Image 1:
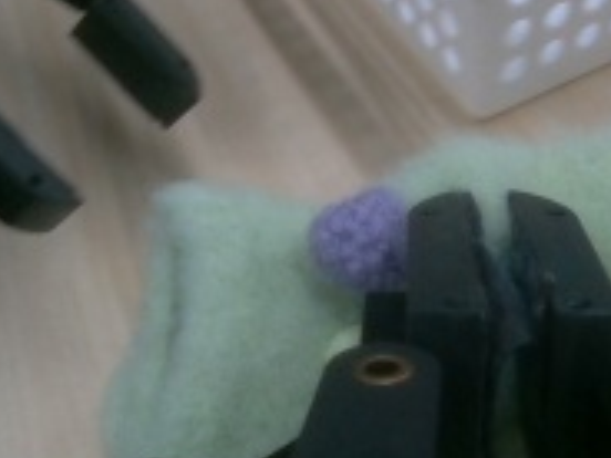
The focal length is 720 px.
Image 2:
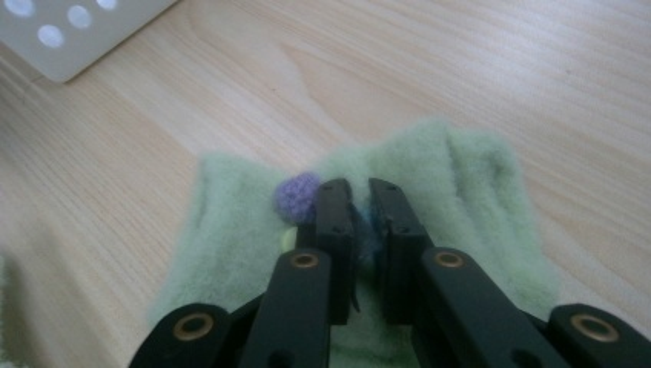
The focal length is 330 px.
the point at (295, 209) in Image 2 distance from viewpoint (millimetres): 98
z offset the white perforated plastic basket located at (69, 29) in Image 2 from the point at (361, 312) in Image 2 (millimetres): 65
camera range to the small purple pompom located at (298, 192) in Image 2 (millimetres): 100
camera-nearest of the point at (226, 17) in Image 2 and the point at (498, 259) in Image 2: point at (498, 259) in Image 2
